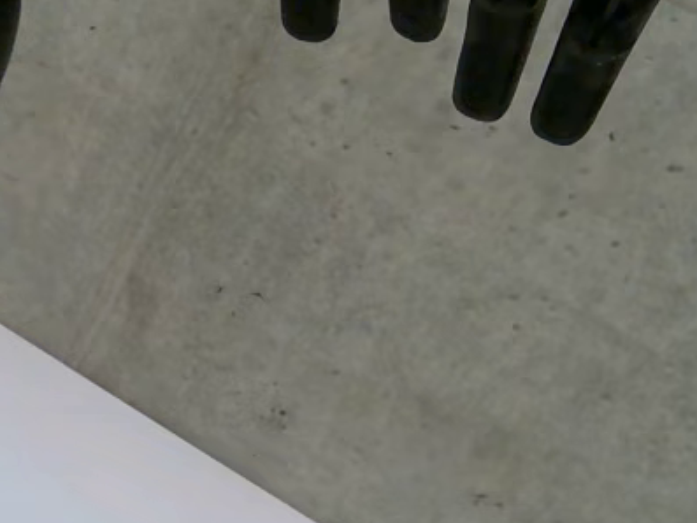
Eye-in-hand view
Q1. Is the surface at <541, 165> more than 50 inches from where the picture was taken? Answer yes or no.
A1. no

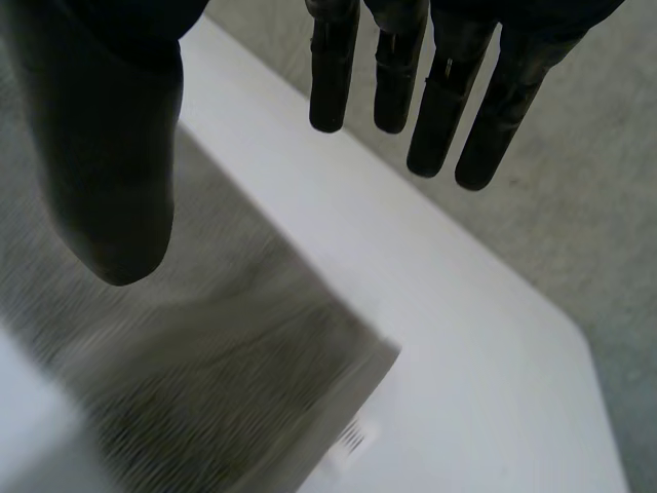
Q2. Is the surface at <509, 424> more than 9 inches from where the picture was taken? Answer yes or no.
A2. yes

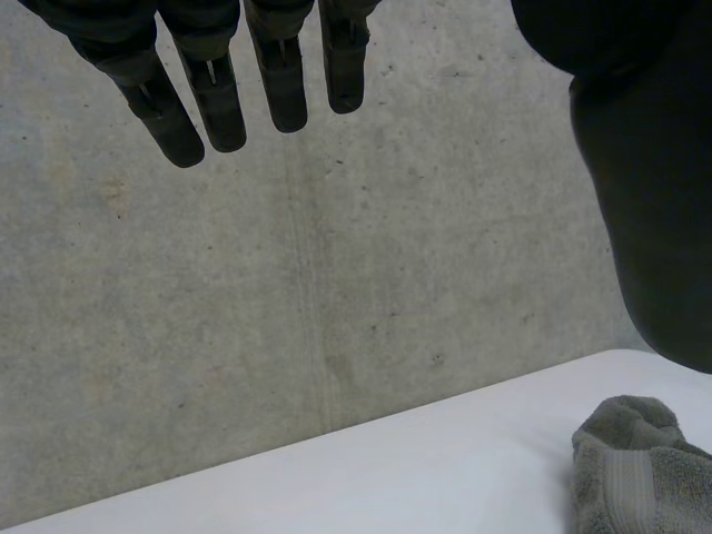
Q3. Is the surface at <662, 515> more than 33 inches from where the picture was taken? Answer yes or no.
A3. no

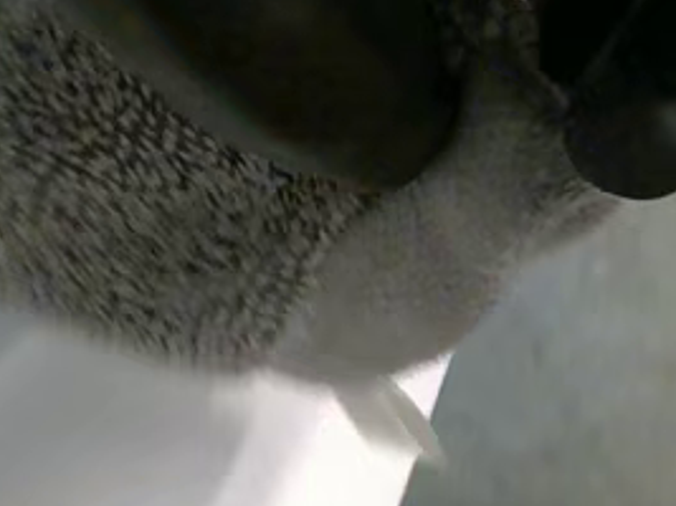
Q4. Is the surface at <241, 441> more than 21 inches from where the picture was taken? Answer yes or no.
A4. no

